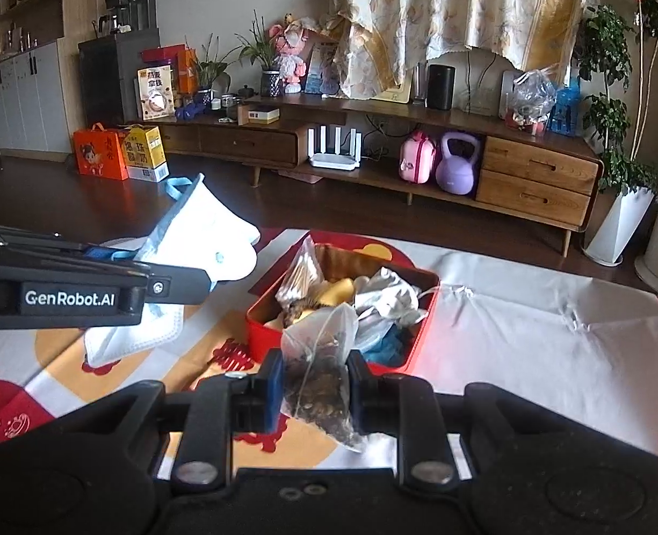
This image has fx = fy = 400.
[request] What distance is the dark speaker seen at (441,86) from the camera at? Use meters. A rough figure will do.
[reply] It's roughly 1.6 m from the lens.
[request] Pick the farther one: the spot at pixel (101,226) or the leafy indoor tree seen at (631,59).
[reply] Probably the spot at pixel (101,226).
[request] In terms of depth, which comes first from the camera: the long wooden TV cabinet seen at (379,138) or the purple kettlebell seen at (456,163)?
[reply] That's the purple kettlebell.
[request] The spot at pixel (50,42) is how far from the camera? Use meters. A rough figure will do.
[reply] 2.0 m from the camera.
[request] distance from camera to the pink doll seen at (293,54)? Use meters. A rough figure will do.
[reply] 1.8 m from the camera.
